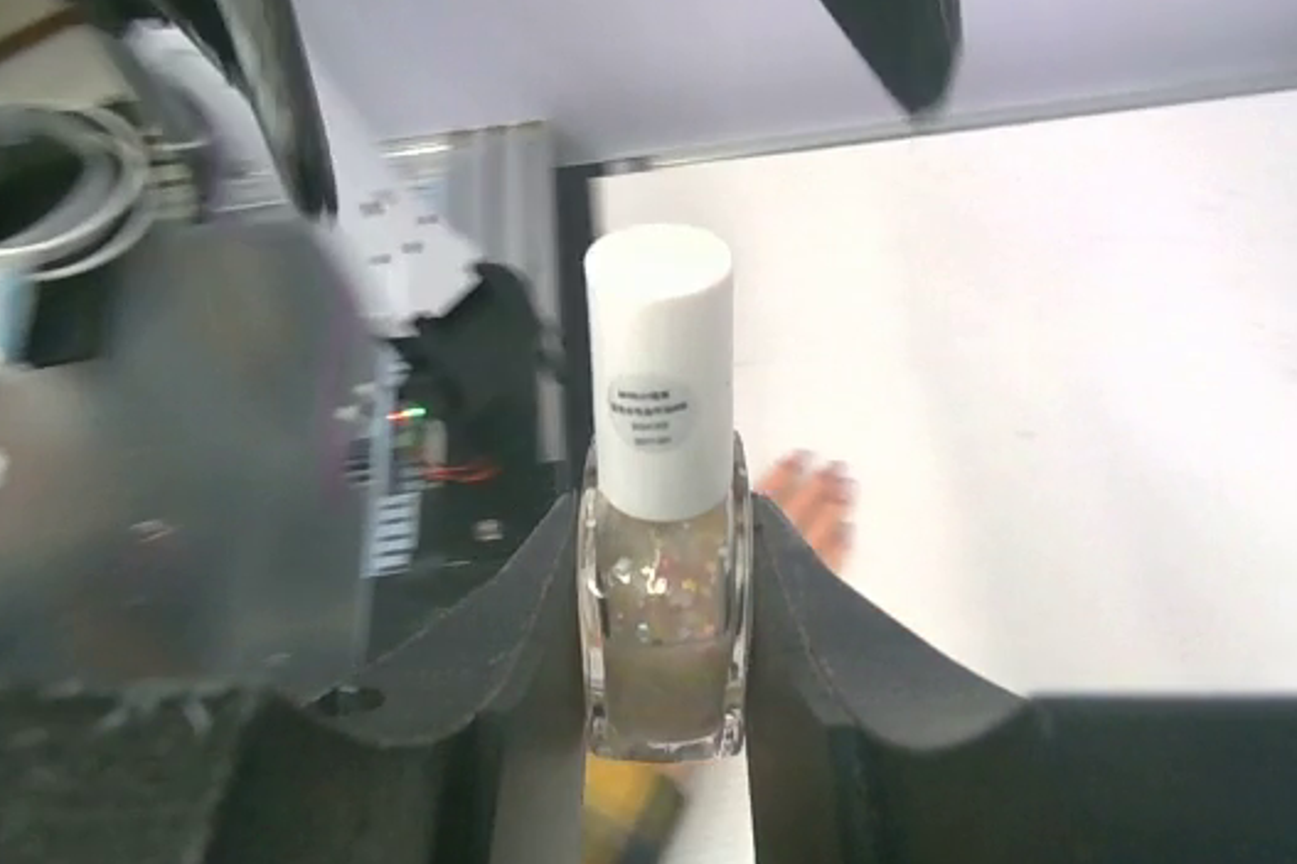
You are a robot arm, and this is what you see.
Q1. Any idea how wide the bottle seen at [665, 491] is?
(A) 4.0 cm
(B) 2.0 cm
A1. B

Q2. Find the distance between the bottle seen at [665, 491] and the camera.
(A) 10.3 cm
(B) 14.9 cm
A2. A

